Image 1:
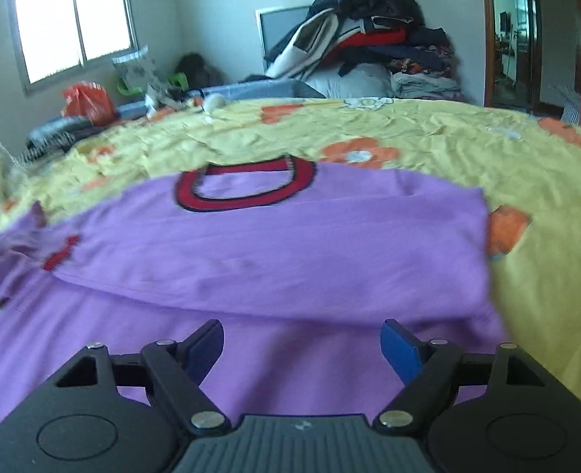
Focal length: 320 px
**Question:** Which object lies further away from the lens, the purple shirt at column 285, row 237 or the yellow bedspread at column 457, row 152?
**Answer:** yellow bedspread

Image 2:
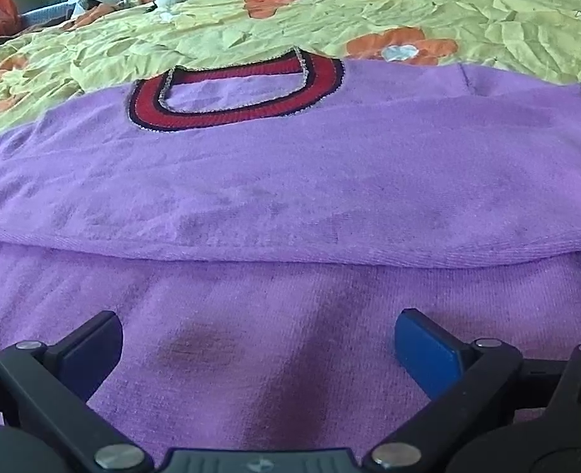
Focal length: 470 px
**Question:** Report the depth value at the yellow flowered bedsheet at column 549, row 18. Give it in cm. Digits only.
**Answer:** 39.6

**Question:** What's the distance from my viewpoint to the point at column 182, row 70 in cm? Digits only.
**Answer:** 39.7

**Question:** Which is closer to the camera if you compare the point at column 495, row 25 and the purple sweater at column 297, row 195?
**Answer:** purple sweater at column 297, row 195

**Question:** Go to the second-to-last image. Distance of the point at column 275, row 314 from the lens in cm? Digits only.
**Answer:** 19.4

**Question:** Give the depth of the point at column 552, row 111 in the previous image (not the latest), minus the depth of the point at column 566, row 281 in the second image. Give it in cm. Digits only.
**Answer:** 245.6

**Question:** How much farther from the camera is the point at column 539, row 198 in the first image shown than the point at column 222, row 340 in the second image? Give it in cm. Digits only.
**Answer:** 8.7

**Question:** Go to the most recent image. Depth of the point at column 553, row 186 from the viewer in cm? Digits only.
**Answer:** 19.0

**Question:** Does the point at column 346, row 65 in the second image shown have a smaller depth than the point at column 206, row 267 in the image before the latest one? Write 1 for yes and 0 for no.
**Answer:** 0

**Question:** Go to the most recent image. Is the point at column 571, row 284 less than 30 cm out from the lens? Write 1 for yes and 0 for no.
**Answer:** 1

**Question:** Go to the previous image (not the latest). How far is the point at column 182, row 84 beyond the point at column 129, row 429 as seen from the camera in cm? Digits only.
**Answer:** 233.5

